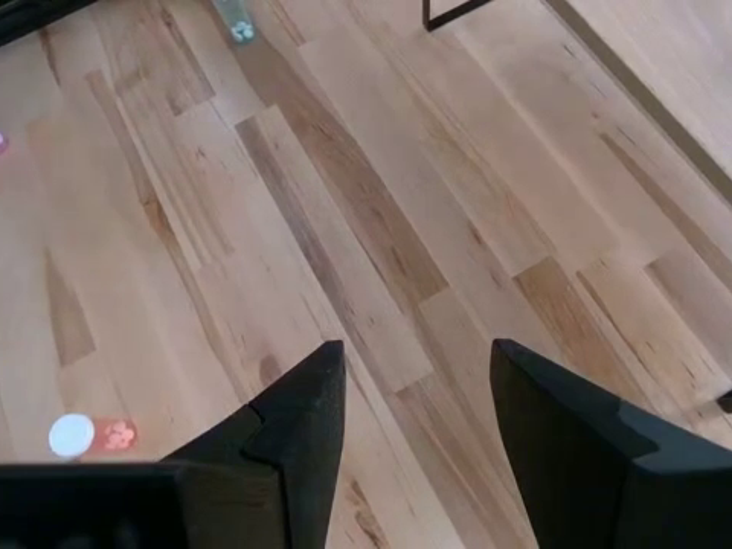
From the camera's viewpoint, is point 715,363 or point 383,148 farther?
point 383,148

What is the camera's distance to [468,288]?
0.383 m

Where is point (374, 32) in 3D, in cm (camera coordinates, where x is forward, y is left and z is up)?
(46.7, -0.8, 23.0)

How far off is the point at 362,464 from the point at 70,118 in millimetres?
414

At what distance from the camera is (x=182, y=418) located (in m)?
0.374

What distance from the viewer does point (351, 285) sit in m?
0.393

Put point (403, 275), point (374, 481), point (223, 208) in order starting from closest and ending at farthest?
1. point (374, 481)
2. point (403, 275)
3. point (223, 208)

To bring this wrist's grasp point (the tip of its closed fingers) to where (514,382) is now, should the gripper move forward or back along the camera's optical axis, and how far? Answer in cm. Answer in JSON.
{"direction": "back", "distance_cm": 1.9}

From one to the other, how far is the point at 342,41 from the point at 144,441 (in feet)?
1.269

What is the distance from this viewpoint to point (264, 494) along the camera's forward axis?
0.053 metres

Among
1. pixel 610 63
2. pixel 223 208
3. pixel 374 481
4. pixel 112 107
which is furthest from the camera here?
pixel 112 107

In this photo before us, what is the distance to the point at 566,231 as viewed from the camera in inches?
15.35

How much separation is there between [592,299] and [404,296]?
0.143 metres

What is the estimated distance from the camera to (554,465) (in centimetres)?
7.5

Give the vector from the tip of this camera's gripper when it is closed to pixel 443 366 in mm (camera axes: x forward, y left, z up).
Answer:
(259, -45, -51)

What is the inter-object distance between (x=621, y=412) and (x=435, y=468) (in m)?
0.301

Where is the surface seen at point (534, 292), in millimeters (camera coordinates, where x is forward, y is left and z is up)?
(378, -131, -13)

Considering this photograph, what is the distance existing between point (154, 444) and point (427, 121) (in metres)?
0.343

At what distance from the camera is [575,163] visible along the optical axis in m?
0.406

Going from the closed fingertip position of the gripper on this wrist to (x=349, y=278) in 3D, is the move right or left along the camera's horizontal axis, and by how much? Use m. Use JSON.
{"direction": "left", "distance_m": 0.026}

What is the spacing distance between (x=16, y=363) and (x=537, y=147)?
0.464 meters

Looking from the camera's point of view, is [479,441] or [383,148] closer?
[479,441]

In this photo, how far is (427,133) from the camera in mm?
429

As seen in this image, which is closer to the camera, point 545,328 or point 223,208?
point 545,328

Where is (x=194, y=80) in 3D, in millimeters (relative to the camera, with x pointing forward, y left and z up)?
(470, 163, 185)

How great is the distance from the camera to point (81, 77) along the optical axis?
48.4 cm

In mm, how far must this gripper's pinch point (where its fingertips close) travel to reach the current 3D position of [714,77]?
256
